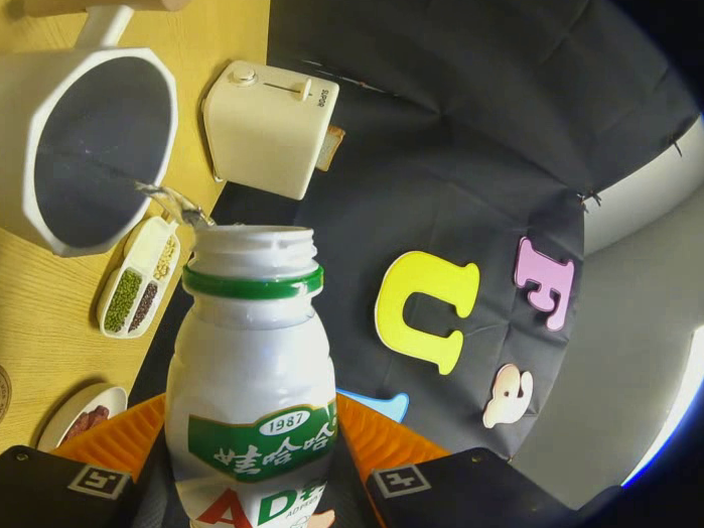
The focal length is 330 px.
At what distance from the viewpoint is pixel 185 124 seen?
0.34m

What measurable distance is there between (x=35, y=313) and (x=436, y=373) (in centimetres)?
86.2

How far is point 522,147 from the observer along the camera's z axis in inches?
43.14

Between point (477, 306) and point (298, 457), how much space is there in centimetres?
91.2

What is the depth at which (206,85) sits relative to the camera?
341 mm

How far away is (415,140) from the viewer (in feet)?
3.13

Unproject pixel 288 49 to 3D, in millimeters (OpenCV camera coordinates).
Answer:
(-139, -779, 829)

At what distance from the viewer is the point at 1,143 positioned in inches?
1.56

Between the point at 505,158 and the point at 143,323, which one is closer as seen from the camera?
the point at 143,323

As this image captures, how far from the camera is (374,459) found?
0.09m

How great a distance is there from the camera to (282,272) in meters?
0.08

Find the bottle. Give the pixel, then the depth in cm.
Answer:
[251,392], 7.8 cm

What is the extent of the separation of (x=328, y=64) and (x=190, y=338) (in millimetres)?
1107

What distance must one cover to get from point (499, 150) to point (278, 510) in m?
1.32

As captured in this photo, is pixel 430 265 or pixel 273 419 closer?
pixel 273 419

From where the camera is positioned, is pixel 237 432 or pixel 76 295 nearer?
pixel 237 432

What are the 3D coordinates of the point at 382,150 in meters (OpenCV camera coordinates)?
(0.102, -0.364, 0.895)

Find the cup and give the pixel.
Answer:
(50, 145)

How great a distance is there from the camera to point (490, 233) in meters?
0.98
